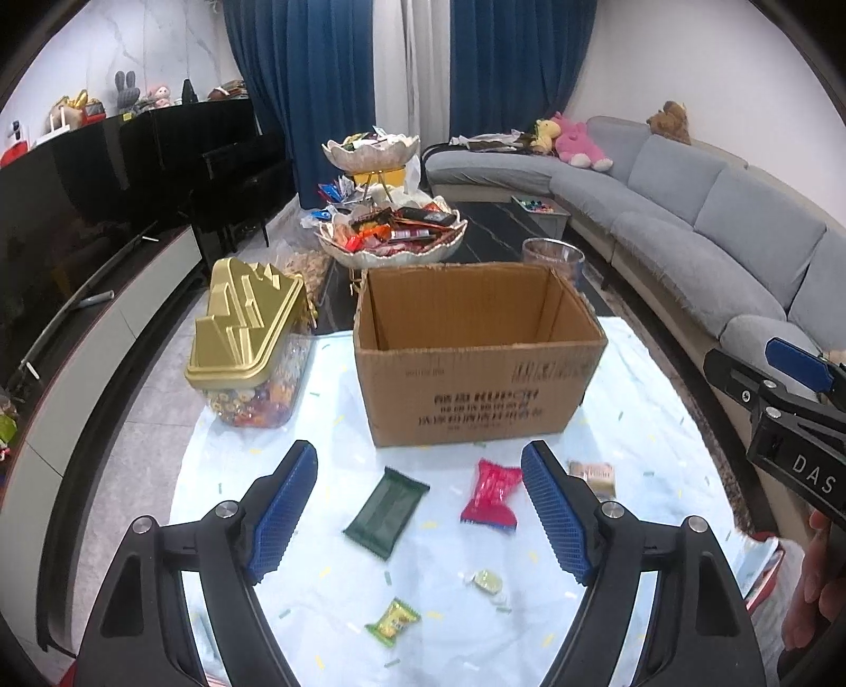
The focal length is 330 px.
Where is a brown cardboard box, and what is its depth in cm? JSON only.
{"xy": [495, 349], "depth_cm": 26.0}
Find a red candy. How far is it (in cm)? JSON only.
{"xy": [486, 509], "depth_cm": 28.8}
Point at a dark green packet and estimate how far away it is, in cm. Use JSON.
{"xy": [383, 518], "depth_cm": 29.2}
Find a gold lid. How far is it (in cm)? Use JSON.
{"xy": [254, 302], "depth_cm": 34.7}
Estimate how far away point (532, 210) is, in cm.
158.6
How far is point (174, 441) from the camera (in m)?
0.82
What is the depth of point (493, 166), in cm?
162.3
